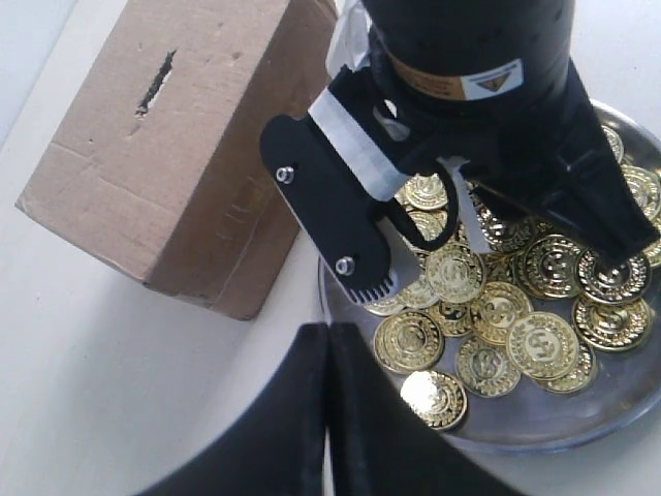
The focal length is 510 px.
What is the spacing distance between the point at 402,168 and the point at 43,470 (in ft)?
1.234

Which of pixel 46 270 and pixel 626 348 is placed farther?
pixel 46 270

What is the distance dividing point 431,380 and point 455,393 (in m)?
0.014

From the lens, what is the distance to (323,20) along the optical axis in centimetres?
30.0

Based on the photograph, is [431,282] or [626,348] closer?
[626,348]

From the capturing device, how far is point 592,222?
17.0 centimetres

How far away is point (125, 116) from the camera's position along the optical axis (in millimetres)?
305

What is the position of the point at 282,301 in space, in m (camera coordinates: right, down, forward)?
(-0.031, 0.051, 0.342)

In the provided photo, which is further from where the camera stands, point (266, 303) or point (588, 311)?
point (266, 303)

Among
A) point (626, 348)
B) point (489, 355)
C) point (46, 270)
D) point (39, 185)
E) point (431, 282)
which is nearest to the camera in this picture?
point (626, 348)

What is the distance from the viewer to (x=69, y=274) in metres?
0.440

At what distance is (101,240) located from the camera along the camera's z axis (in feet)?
0.910

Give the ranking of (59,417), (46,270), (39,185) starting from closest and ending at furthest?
(39,185), (59,417), (46,270)

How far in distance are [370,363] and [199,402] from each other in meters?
0.281

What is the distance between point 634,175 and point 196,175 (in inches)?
9.01

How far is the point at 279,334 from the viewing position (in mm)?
335

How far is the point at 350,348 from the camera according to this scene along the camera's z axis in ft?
0.330

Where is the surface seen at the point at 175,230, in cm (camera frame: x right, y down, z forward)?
(-7.8, 0.3, 25.9)

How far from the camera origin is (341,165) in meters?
0.179

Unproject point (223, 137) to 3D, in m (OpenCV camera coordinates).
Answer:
(-0.055, -0.046, 0.267)

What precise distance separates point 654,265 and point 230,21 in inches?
10.18

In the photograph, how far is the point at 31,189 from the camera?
0.320m

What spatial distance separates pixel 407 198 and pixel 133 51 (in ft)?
0.641
